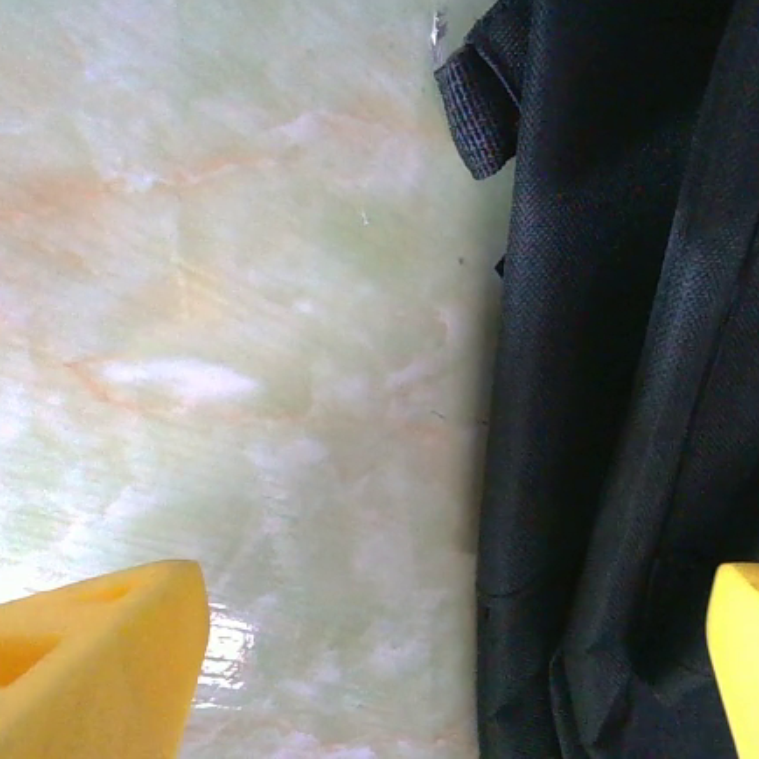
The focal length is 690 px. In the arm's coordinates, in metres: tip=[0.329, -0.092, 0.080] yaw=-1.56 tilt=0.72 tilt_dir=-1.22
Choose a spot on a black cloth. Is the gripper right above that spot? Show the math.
Black cloth: pixel (754, 119)
Where the gripper would land: (257, 409)
Gap right in the picture ≈ 0.077 m
Gap up in the picture ≈ 0.059 m
Picture right, in the arm's axes = (cos(yaw), sin(yaw)) = (cos(-1.56), sin(-1.56)) = (0.011, -1.000)
Picture up, in the arm's axes = (-sin(yaw), cos(yaw)) = (1.000, 0.011)
Move = gap right · picture right + gap up · picture up = 0.077 · (0.011, -1.000) + 0.059 · (1.000, 0.011) = (0.060, -0.076) m
New position = tip + move = (0.329, -0.092) + (0.060, -0.076) = (0.389, -0.168) m
Length of the move = √(0.060² + (-0.076)²) = 0.097 m
Lined up (within 0.02 m)? 0.097 ≥ 0.02, so no
